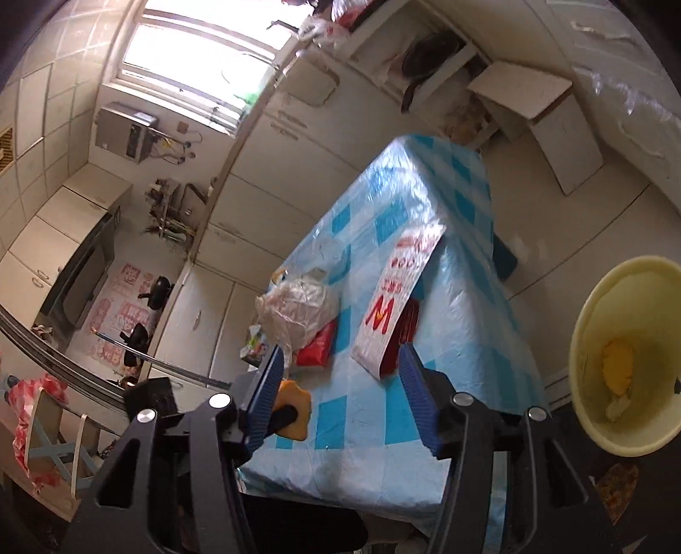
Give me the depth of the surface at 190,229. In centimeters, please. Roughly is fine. 184cm
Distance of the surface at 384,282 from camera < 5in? No
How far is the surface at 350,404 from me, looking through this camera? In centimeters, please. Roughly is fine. 24cm
